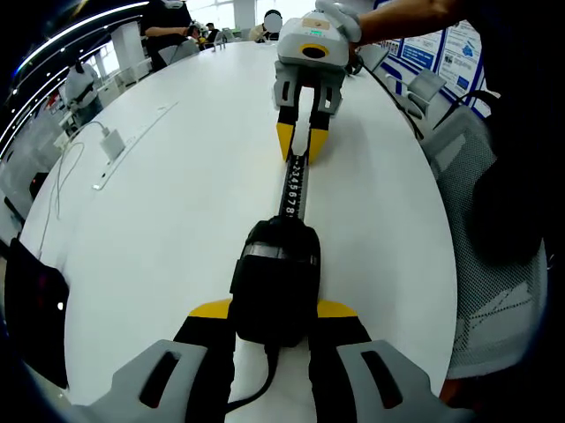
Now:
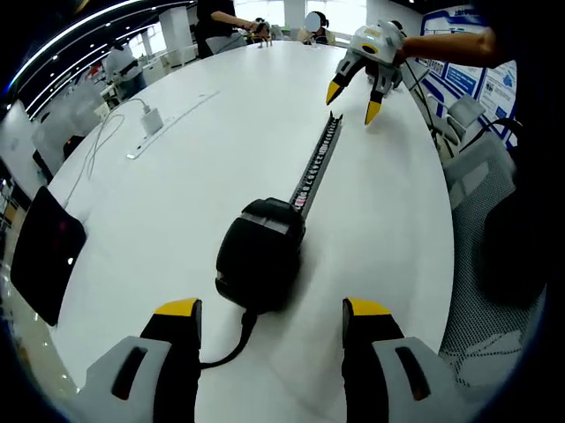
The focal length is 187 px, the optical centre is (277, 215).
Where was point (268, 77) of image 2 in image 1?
[227, 81]
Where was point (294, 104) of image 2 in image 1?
[260, 106]
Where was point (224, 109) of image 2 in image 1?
[187, 121]
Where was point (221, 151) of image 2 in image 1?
[191, 167]
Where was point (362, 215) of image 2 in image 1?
[355, 213]
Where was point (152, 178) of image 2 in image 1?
[122, 209]
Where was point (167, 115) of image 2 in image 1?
[128, 136]
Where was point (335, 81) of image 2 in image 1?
moved
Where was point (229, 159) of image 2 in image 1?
[202, 176]
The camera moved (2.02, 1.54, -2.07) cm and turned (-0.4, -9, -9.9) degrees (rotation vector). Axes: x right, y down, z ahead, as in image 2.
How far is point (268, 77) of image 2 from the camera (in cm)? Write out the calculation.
Match in image 1: (227, 81)
Lens distortion: too large to triangulate
Estimated depth ≈ 48.6 cm
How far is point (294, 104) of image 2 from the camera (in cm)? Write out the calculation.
Match in image 1: (260, 106)
Lens distortion: too large to triangulate
Estimated depth ≈ 36.6 cm
